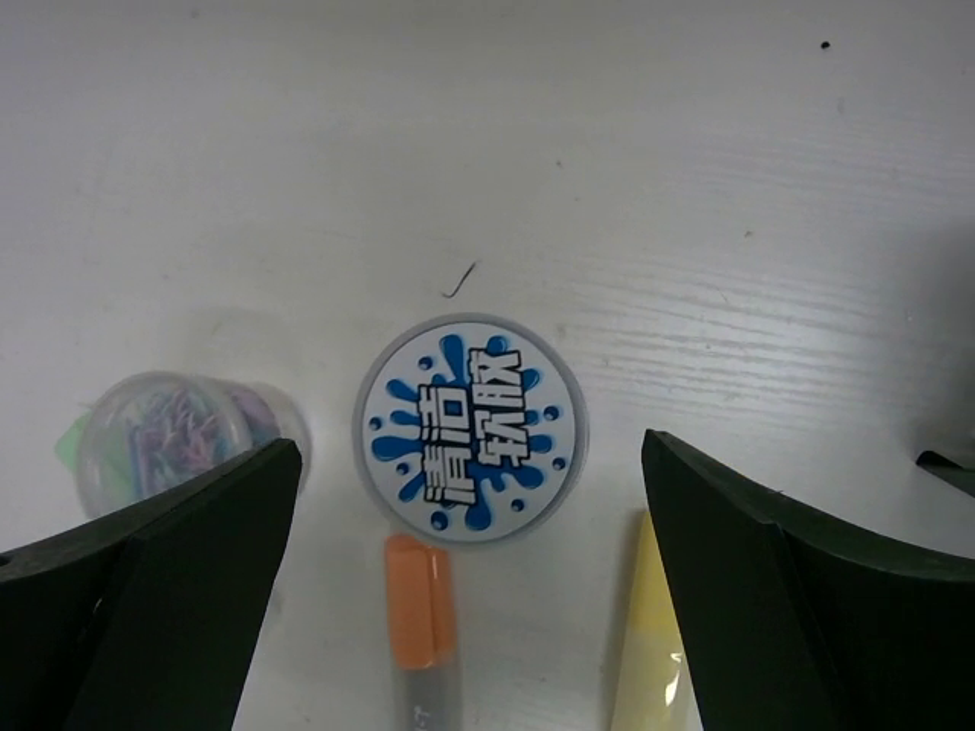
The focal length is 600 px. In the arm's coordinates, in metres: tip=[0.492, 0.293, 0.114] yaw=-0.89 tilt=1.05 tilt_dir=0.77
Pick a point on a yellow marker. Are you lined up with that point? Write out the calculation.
Yellow marker: at (655, 678)
Going straight down, the gripper lands at: (477, 449)
Gap right in the image ≈ 0.048 m
Gap up in the image ≈ -0.075 m
Image right, in the arm's axes = (cos(yaw), sin(yaw)) = (cos(-0.89), sin(-0.89)) = (0.629, -0.777)
Image up, in the arm's axes = (-sin(yaw), cos(yaw)) = (0.777, 0.629)
Move = gap right × image right + gap up × image up = 0.048 × (0.629, -0.777) + (-0.075) × (0.777, 0.629) = (-0.028, -0.084) m
Goal = tip + move = (0.492, 0.293) + (-0.028, -0.084) = (0.464, 0.209) m
Distance to move = √((-0.028)² + (-0.084)²) = 0.089 m
Lined up (within 0.02 m)? 0.089 ≥ 0.02, so no
